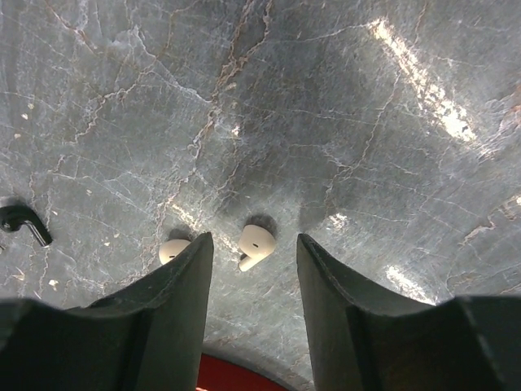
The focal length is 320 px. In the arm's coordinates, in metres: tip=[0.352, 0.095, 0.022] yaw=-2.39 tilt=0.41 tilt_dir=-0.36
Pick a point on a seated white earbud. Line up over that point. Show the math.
Seated white earbud: at (256, 242)
Spot straight below the gripper: (257, 231)
Gap right in the image ≈ -0.001 m
Gap up in the image ≈ -0.005 m
Image right, in the arm's axes = (cos(yaw), sin(yaw)) = (cos(-2.39), sin(-2.39)) = (-0.731, -0.683)
Image up, in the arm's axes = (-sin(yaw), cos(yaw)) = (0.683, -0.731)
Move = gap right × image right + gap up × image up = -0.001 × (-0.731, -0.683) + (-0.005) × (0.683, -0.731) = (-0.003, 0.004) m
Target = tip + move = (0.352, 0.095) + (-0.003, 0.004) = (0.349, 0.099) m
Distance to move = √((-0.003)² + 0.004²) = 0.005 m
Lined up before the move (within 0.02 m)? 0.005 < 0.02, so yes
